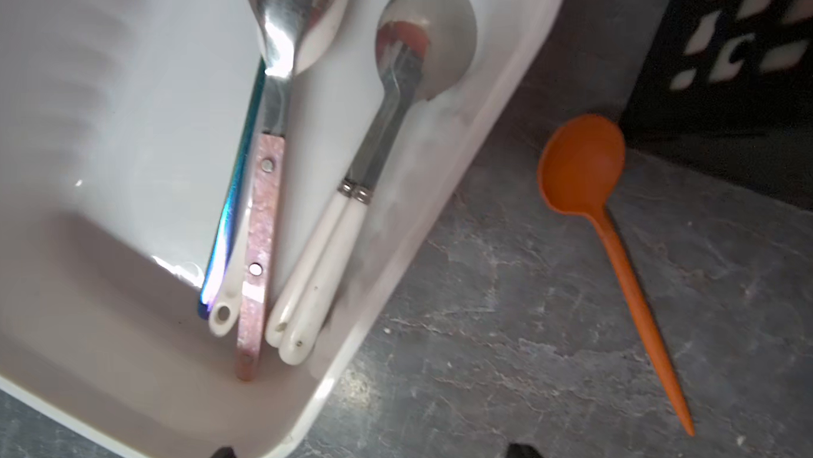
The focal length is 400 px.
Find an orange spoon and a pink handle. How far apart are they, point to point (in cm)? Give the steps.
Orange spoon: at (585, 152), depth ≈ 18.0 cm
Pink handle: at (271, 144), depth ≈ 17.4 cm
Difference in the image plane ≈ 14.1 cm
Depth difference = 18.0 − 17.4 = 0.6 cm
Straight-line distance = √(difference in the image plane² + depth difference²) = √(14.1² + 0.6²) = 14.1 cm
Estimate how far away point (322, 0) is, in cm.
16.3
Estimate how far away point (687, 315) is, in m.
0.208
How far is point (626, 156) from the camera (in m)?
0.193
